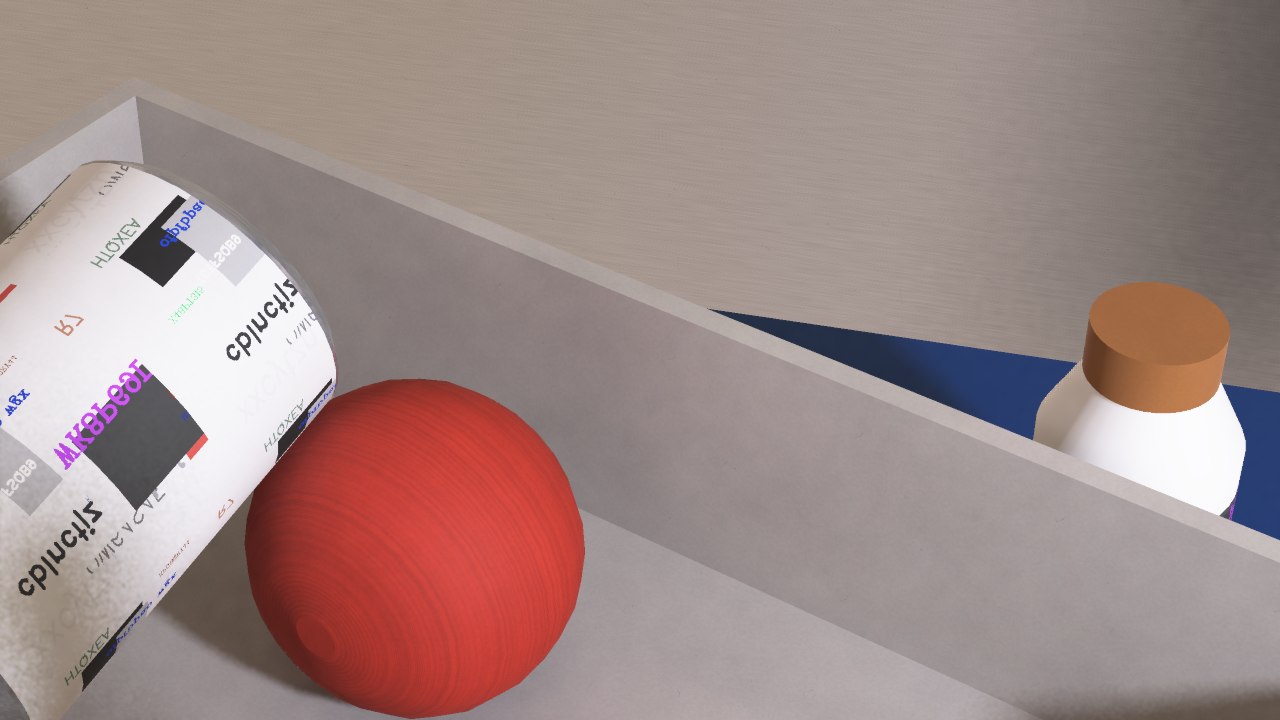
(1) What's the distance from my viewpoint to the surface at (x=1125, y=235) (m)?
Solution: That's 1.88 metres.
(2) Find the distance between the surface at (x=797, y=137) and the camera. [m]
Solution: Somewhere near 1.98 metres.
(3) Is it the case that the surface at (x=228, y=143) lies farther from the camera than the surface at (x=75, y=40)? (Y/N)
Solution: N.
(4) Tell me how far into the scene the surface at (x=1189, y=299) sits, measured from the camera. [m]
Solution: Roughly 0.56 metres.
(5) So how far away from us is the surface at (x=621, y=685) in this picture (m)?
Solution: Roughly 0.60 metres from the viewpoint.
(6) Depth of the surface at (x=560, y=118) from the viewer (m)?
Solution: 2.00 metres from the camera.
